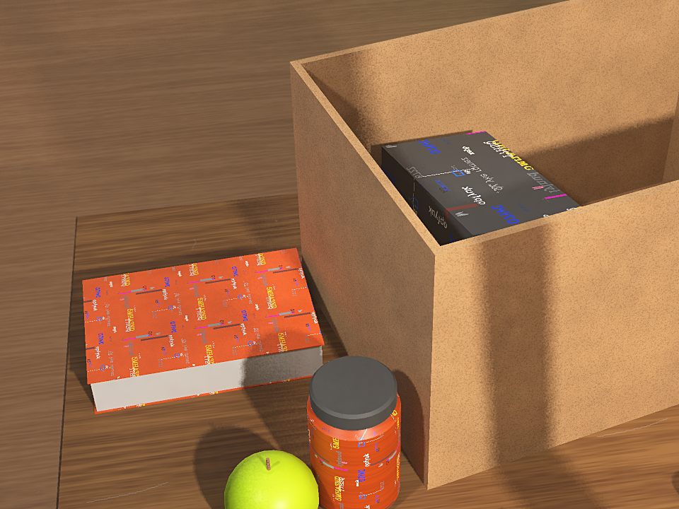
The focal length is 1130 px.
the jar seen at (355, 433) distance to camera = 74.3 cm
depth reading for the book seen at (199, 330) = 91.0 cm
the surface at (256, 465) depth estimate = 76.5 cm
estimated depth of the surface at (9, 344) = 185.6 cm
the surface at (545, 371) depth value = 79.0 cm
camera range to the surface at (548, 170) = 103.6 cm
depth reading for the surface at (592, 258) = 73.8 cm
